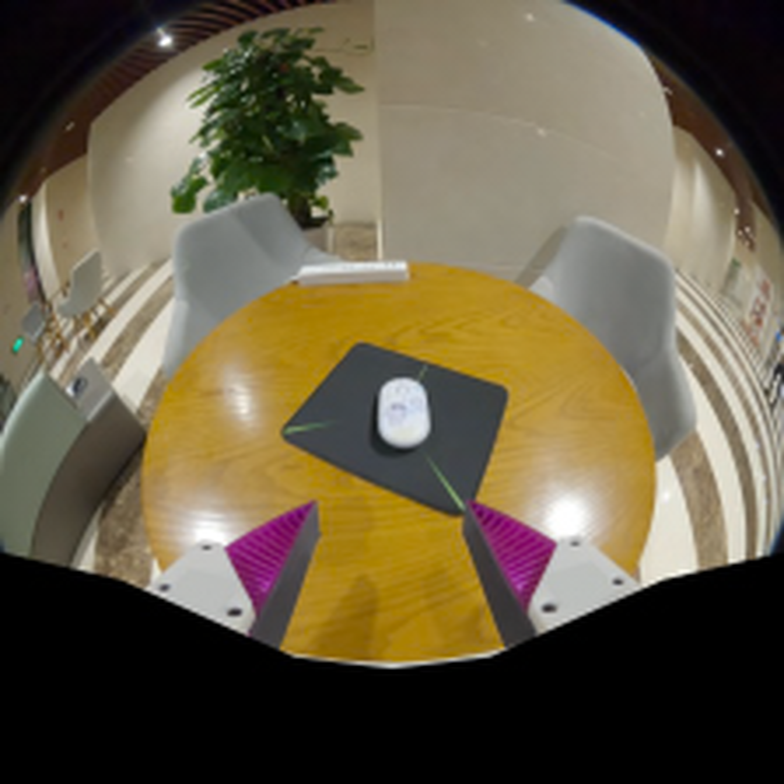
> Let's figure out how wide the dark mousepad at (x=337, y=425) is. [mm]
approximately 241 millimetres
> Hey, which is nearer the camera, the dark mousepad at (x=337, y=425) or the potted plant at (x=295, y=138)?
the dark mousepad
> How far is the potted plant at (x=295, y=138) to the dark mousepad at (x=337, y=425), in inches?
approximately 52.2 inches
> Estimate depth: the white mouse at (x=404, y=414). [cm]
approximately 35.3 centimetres
